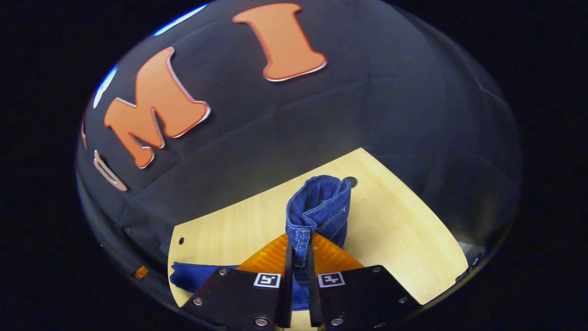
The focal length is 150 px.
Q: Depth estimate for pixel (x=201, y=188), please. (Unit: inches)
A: 18.5
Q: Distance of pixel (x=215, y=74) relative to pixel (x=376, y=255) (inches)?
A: 23.0
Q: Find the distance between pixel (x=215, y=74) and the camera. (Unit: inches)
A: 9.6
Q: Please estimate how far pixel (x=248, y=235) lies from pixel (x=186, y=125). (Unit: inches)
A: 16.5
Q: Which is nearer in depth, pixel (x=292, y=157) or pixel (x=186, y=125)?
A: pixel (x=186, y=125)
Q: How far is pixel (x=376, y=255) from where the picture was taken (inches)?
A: 9.6
